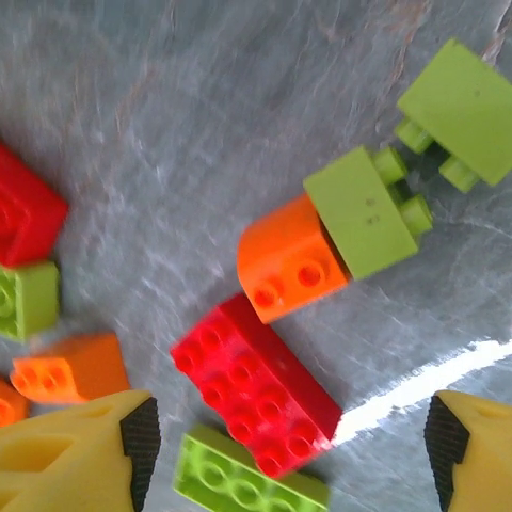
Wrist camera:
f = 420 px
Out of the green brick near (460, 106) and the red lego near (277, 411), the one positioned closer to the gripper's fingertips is the red lego.
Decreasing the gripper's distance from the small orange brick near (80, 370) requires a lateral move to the left.
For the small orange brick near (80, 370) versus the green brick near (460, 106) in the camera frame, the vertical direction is down.
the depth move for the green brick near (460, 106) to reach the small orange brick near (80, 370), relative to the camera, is farther
